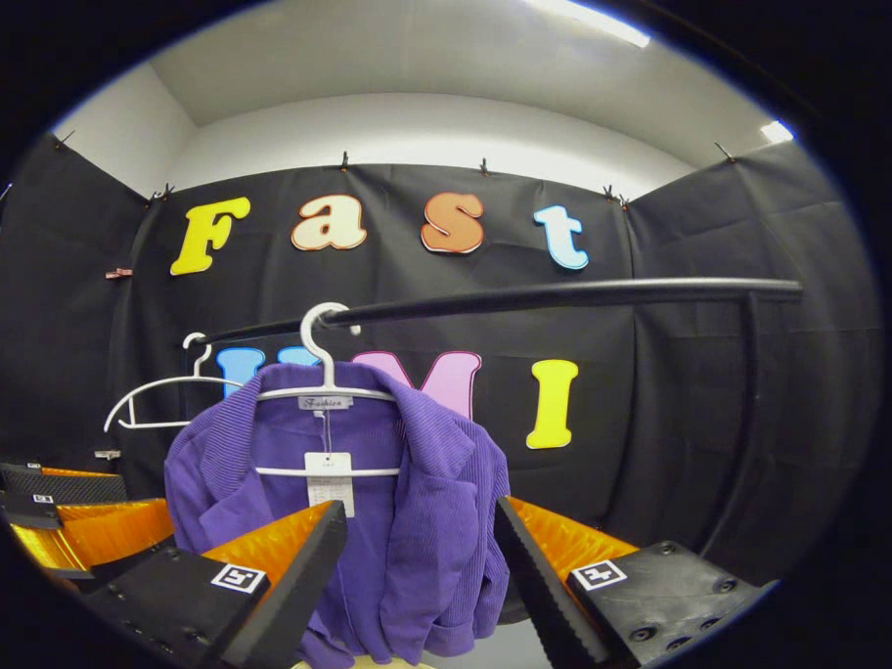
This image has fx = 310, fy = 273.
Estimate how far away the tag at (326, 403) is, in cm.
31.0
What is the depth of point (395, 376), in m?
0.818
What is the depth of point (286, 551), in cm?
8.8
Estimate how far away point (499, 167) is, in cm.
98.0
